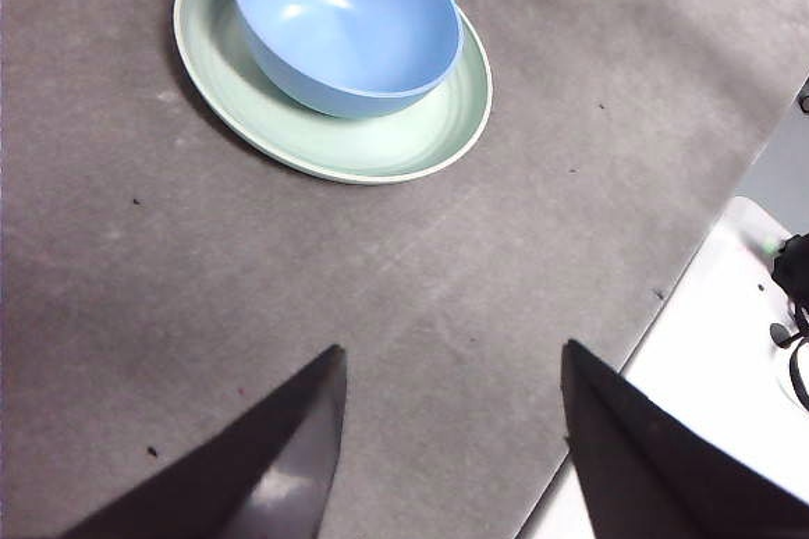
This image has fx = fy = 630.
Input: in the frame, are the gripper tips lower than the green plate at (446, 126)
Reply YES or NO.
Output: YES.
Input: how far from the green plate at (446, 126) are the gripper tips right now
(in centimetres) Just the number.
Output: 31.7
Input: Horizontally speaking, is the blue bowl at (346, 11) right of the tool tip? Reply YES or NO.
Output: NO.
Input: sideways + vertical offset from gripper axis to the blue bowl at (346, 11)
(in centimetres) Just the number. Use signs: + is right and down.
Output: (-7.7, -4.6)
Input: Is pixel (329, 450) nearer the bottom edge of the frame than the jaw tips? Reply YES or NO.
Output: YES.
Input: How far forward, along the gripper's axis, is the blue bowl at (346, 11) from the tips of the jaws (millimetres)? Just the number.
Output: 355
